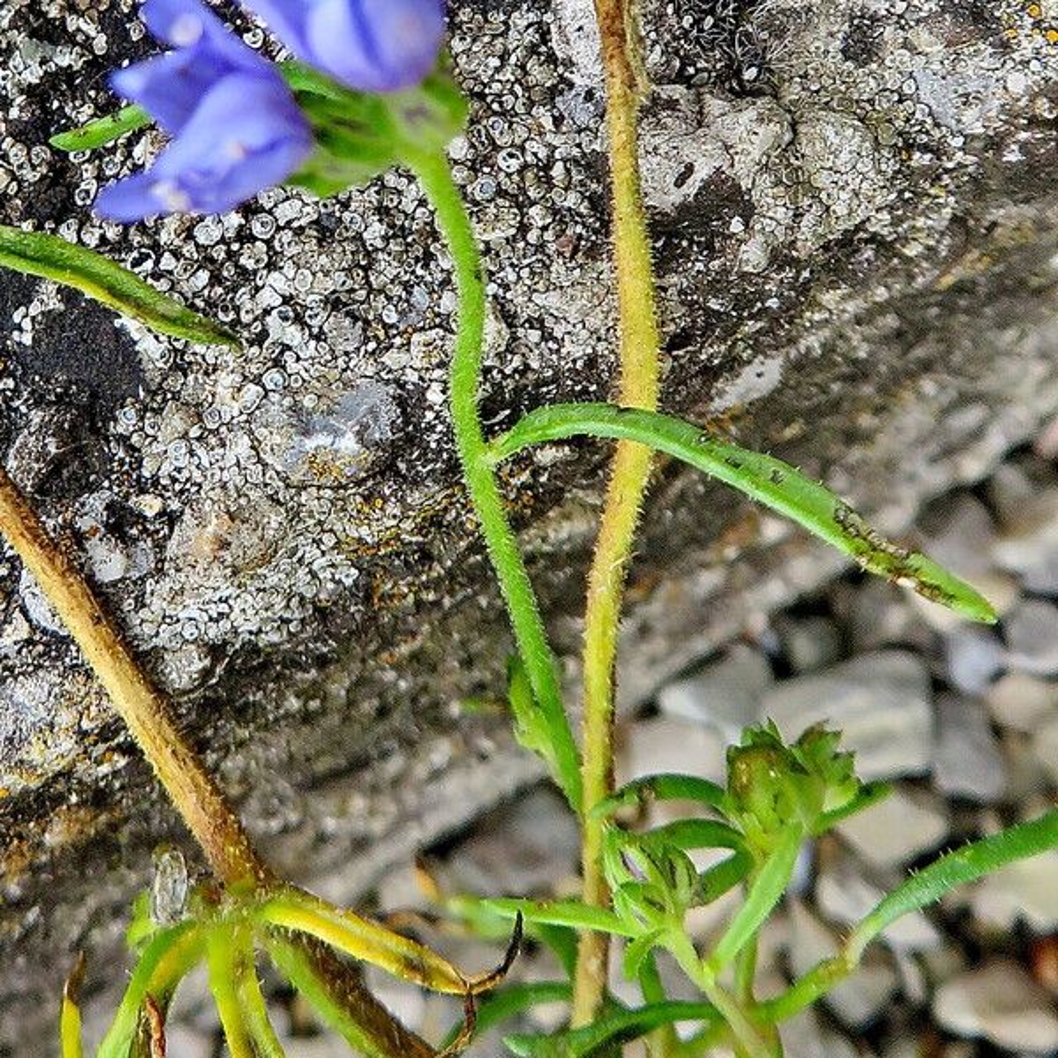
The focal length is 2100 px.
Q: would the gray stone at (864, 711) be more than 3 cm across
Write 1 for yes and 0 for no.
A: 0
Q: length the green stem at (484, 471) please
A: 5 cm
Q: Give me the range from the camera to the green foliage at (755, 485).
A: 16 cm
